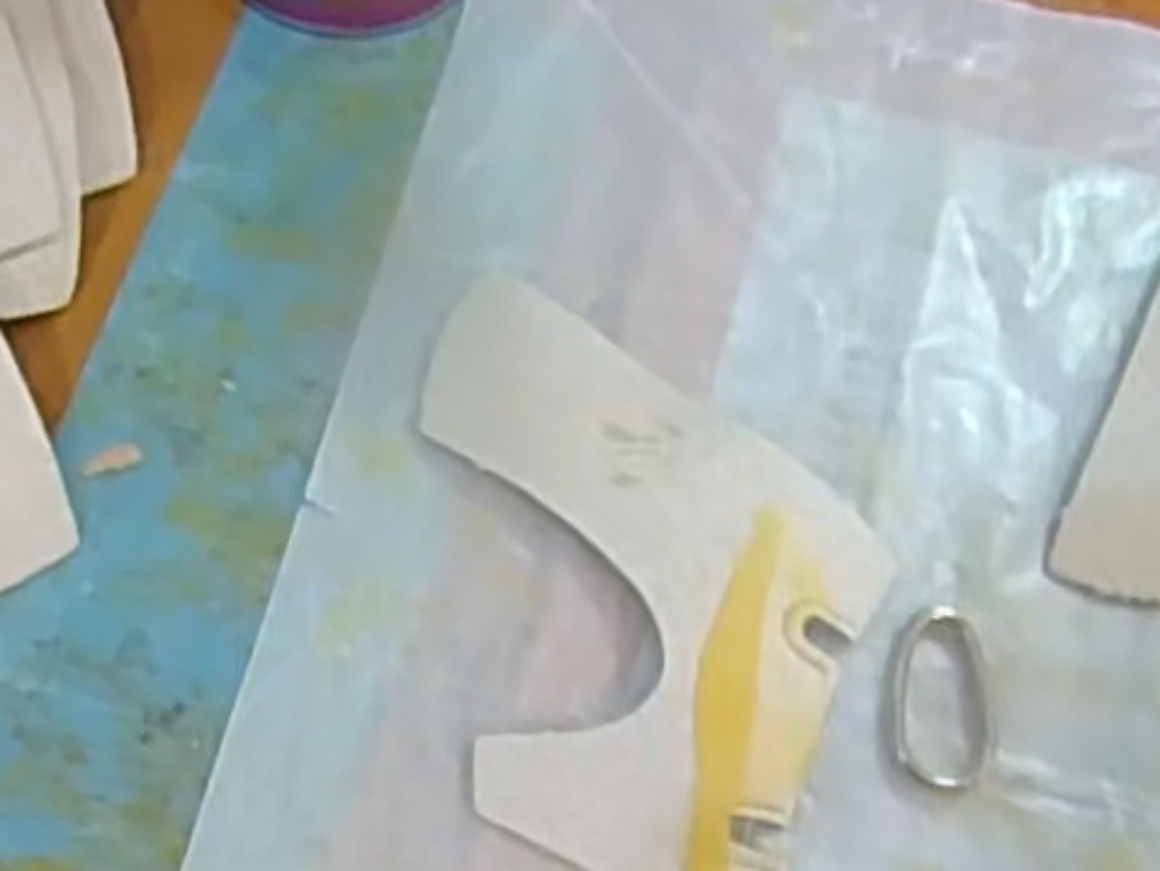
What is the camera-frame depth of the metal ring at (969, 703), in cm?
29.3
